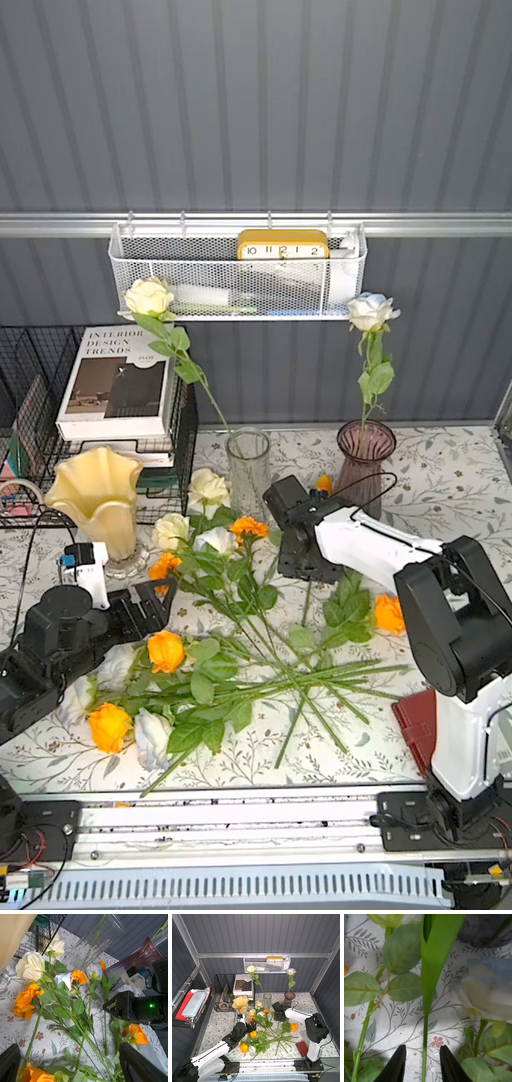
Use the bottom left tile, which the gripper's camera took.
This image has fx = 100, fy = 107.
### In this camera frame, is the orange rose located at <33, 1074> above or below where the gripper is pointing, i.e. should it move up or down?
Head down to aim at the orange rose located at <33, 1074>.

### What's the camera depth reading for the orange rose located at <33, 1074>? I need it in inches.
Depth: 5.6 inches.

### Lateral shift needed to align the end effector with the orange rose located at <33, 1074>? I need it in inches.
Looks like 1.9 inches left.

